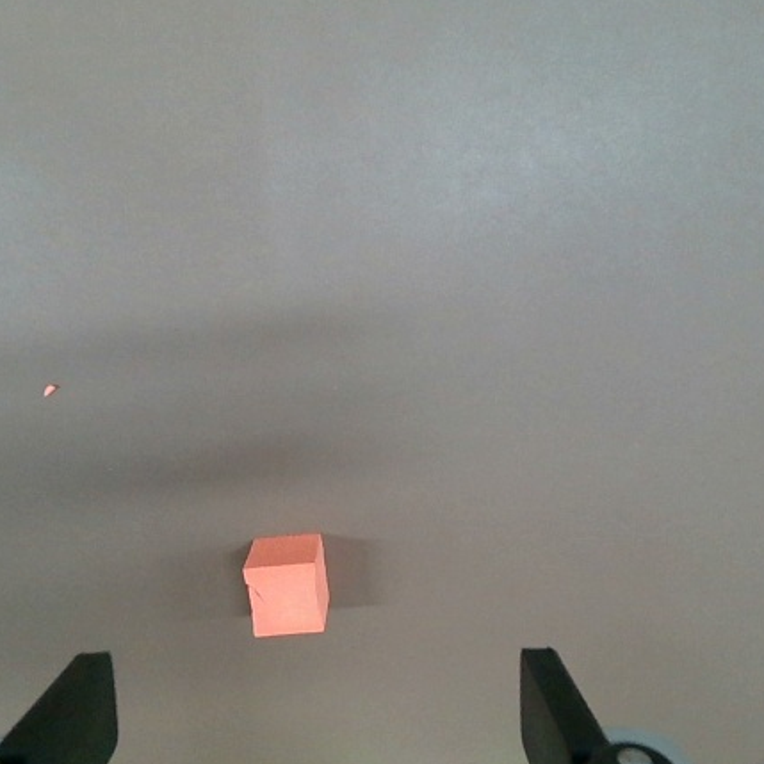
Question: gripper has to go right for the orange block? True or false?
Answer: False.

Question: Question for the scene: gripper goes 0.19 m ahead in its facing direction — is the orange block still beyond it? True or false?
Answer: True.

